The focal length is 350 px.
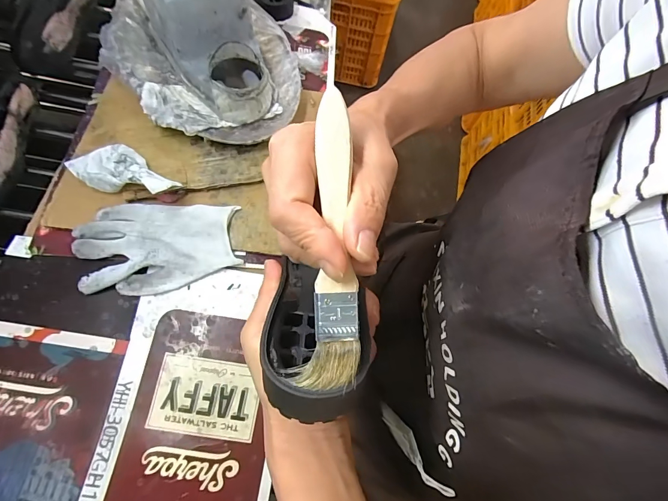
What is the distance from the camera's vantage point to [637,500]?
0.429 ft

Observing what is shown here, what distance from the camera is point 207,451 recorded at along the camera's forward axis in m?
0.343

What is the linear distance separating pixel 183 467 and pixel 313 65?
1.757 ft

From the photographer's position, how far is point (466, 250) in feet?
0.692

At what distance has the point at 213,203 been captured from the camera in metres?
0.425

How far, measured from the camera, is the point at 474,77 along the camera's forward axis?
12.80 inches

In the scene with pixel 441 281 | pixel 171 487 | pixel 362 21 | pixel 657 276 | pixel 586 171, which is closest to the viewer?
pixel 657 276

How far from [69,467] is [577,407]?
1.389 ft

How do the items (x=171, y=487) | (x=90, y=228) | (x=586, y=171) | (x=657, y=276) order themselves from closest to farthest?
(x=657, y=276)
(x=586, y=171)
(x=171, y=487)
(x=90, y=228)

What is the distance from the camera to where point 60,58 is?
1.686ft

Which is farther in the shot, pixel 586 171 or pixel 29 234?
pixel 29 234

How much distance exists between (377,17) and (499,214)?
1.391 meters

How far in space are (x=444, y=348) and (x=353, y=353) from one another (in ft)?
0.268

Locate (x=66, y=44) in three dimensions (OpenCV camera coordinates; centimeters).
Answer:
(-39.6, -30.5, 51.3)

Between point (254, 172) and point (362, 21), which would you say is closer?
point (254, 172)

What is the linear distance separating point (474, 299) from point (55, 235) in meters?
0.439

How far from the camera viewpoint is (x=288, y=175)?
0.539 ft

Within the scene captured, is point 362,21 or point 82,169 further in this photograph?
point 362,21

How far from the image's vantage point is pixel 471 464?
0.212 metres

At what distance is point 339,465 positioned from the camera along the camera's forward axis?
0.708ft

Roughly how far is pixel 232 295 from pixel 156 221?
0.404 feet

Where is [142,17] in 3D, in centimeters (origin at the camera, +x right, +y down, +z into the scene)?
(-27.5, -33.5, 49.8)

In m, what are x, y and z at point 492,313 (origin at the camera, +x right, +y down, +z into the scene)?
(0.081, 0.032, 0.176)
